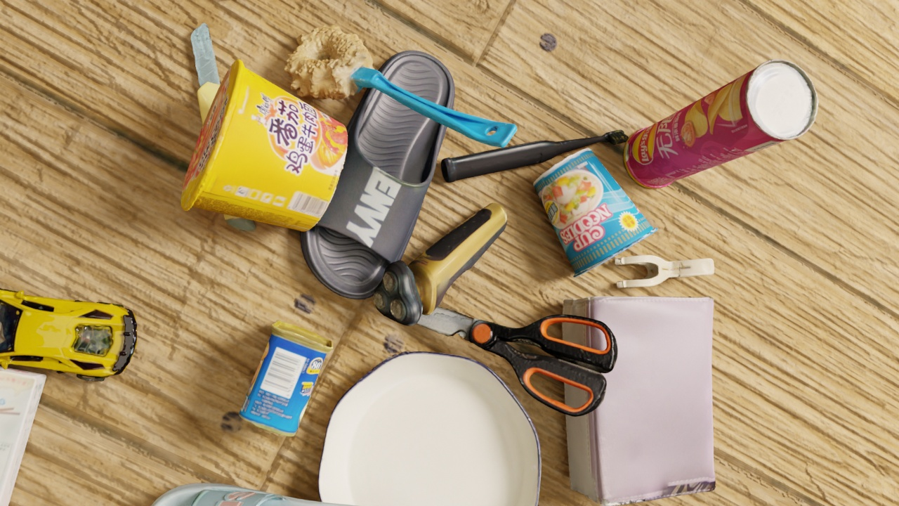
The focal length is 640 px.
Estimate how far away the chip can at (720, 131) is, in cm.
63.4
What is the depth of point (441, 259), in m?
0.608
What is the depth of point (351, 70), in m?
0.581
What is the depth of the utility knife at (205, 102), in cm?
63.1
